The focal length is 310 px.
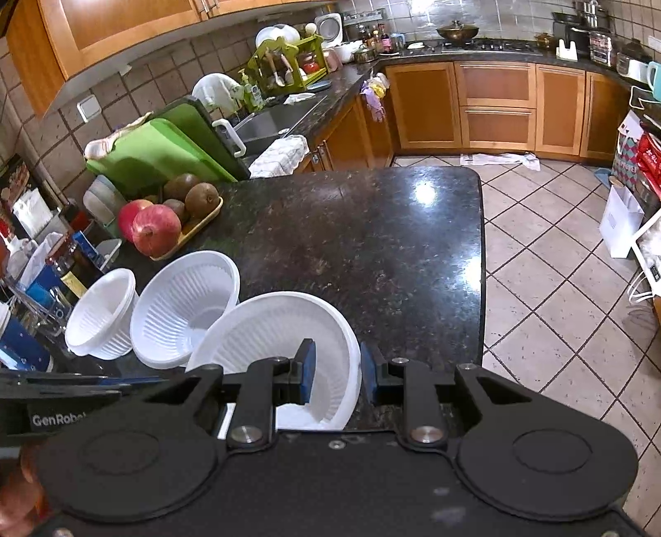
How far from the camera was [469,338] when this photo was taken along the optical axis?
229mm

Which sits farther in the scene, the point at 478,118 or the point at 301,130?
the point at 478,118

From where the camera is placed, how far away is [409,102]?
6.584 feet

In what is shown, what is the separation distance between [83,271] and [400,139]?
7.809 ft

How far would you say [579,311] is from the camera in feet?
3.745

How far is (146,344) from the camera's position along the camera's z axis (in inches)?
9.87

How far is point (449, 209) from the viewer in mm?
336

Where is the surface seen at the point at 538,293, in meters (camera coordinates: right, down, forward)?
(0.978, 0.101, 1.285)

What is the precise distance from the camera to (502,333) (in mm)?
1216

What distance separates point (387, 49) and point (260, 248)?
2.305 meters

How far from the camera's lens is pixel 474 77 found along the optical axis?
1672 millimetres

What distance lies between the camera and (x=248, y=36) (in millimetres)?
1402

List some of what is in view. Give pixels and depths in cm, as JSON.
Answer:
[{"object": "wide bowl", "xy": [269, 335], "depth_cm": 20.5}]

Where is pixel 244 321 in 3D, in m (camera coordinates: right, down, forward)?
(-0.065, 0.033, 0.203)

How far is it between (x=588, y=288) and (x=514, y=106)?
137.5 centimetres

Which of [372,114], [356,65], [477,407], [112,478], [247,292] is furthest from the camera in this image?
[356,65]

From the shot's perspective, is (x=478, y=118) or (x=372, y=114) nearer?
(x=372, y=114)

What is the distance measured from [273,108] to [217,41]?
1.750ft
